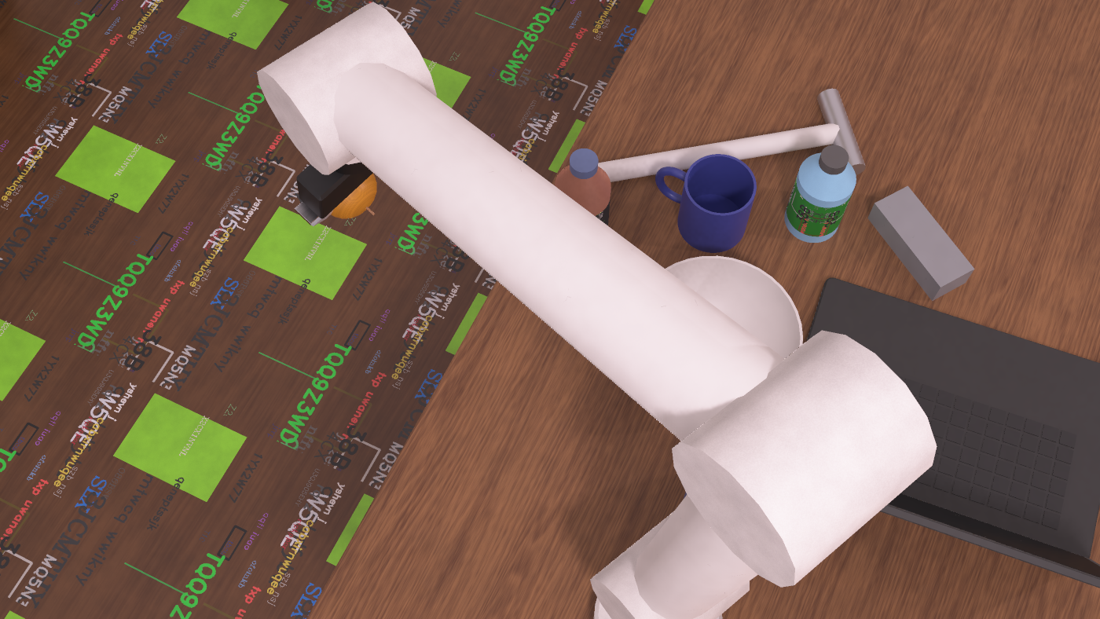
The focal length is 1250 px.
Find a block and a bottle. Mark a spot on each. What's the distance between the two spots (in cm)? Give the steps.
Block: pixel (920, 243), depth ≈ 141.6 cm
Bottle: pixel (820, 195), depth ≈ 136.9 cm
Offset across the image ≈ 13.3 cm
Depth offset = 141.6 − 136.9 = 4.7 cm
Straight-line distance = √(offset across the image² + depth offset²) = √(13.3² + 4.7²) = 14.1 cm
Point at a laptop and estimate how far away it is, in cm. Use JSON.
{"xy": [988, 429], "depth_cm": 134.1}
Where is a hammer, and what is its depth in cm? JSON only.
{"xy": [753, 145], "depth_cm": 148.5}
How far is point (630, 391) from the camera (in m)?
0.739
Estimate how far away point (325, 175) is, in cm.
111.6
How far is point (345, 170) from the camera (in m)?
1.106
